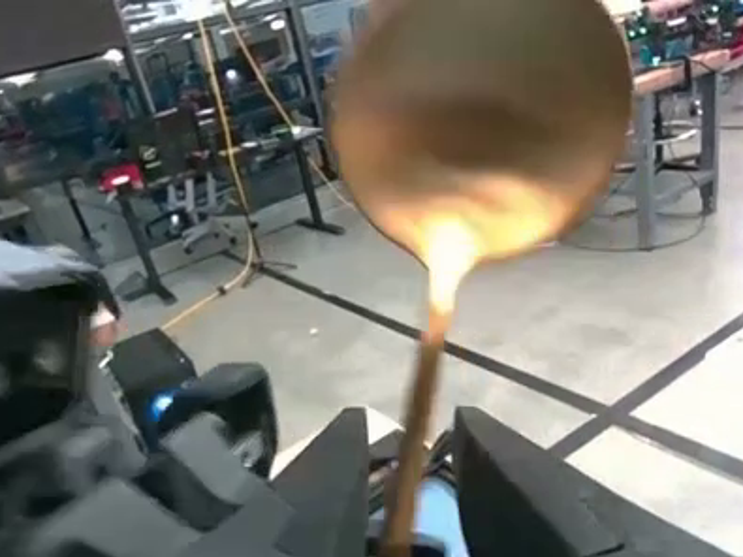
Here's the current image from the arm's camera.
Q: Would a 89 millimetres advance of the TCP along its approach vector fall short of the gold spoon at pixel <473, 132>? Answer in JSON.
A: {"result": false}
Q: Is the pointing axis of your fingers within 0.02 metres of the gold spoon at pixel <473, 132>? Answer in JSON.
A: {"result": false}
